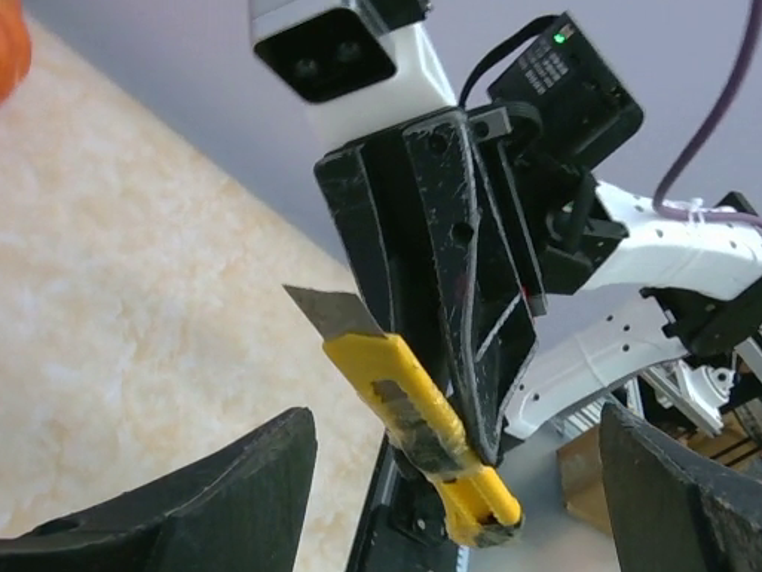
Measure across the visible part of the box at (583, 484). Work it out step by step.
Physical size: about 13.0 cm
Opposite edges: (577, 438), (588, 523)
Apparent size = sqrt((588 - 577)^2 + (523 - 438)^2) = 86 px
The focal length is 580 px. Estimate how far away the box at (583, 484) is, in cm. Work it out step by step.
Depth = focal length * physical size / apparent size = 580 * 13.0 / 86 = 87.7 cm
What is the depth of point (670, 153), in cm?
75.2
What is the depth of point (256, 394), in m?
0.601
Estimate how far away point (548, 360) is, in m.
0.595
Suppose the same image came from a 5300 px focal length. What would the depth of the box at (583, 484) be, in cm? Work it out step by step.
Depth = focal length * physical size / apparent size = 5300 * 13.0 / 86 = 801.2 cm
